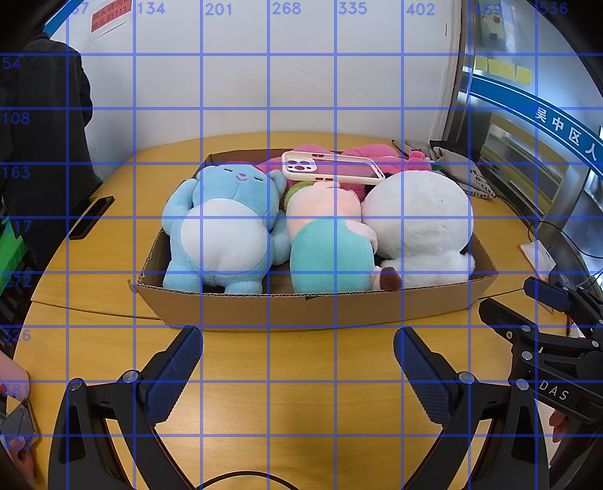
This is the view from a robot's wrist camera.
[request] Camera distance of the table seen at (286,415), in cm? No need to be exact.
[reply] approx. 20 cm
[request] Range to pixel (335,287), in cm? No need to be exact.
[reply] approx. 21 cm
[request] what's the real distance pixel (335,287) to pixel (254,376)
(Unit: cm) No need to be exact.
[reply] approx. 13 cm
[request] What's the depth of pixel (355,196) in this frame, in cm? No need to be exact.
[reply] approx. 28 cm
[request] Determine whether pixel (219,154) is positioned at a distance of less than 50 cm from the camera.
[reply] yep
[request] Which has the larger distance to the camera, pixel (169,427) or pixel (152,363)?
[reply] pixel (169,427)
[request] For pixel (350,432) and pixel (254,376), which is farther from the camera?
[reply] pixel (254,376)
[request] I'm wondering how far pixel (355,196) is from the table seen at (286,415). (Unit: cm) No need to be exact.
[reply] approx. 26 cm
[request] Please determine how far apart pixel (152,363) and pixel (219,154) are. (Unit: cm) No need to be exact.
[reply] approx. 44 cm
